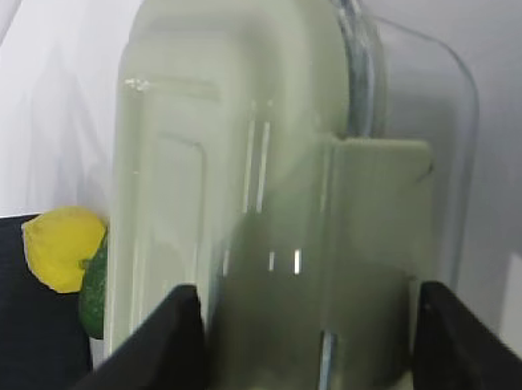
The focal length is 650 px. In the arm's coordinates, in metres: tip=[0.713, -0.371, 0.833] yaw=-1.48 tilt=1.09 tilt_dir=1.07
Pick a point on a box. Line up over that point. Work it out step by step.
Box: at (283, 244)
Where the gripper would land: (306, 328)
Offset right in the picture ≈ 0.015 m, after correcting for the viewing angle (in raw pixels, the point is left of the landing spot)
Offset up in the picture ≈ 0.016 m
Picture right, in the arm's axes = (cos(yaw), sin(yaw)) = (cos(-1.48), sin(-1.48)) = (0.091, -0.996)
Picture up, in the arm's axes = (-sin(yaw), cos(yaw)) = (0.996, 0.091)
Move = offset right · picture right + offset up · picture up = 0.015 · (0.091, -0.996) + 0.016 · (0.996, 0.091) = (0.017, -0.013) m
New position = tip + move = (0.713, -0.371) + (0.017, -0.013) = (0.730, -0.384) m
Distance to move = √(0.017² + (-0.013)²) = 0.021 m
Lined up before the move (within 0.02 m)? 0.021 ≥ 0.02, so no
